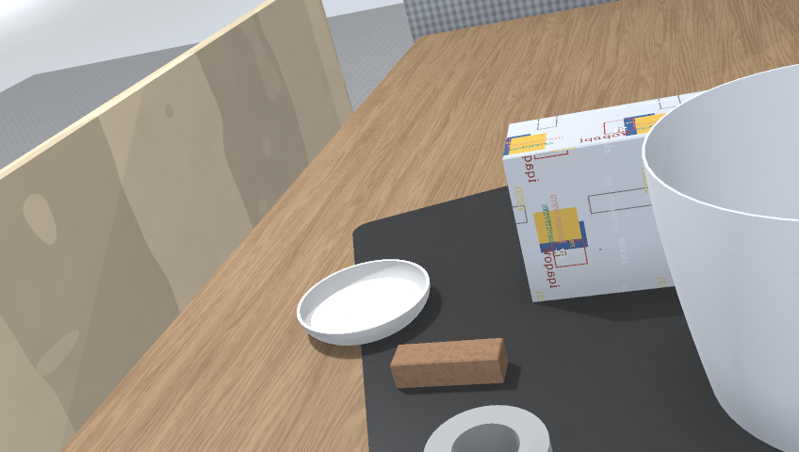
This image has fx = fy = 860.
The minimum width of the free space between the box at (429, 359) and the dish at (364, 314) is 3.1 centimeters.
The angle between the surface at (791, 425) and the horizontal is 79 degrees.
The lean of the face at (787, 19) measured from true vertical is 90 degrees.
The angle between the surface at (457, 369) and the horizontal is 90 degrees.
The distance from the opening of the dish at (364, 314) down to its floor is 1.1 centimeters.
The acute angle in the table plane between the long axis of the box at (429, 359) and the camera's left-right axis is 14 degrees.
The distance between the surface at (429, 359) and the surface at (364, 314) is 9.8 centimeters.
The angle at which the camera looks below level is 25 degrees.
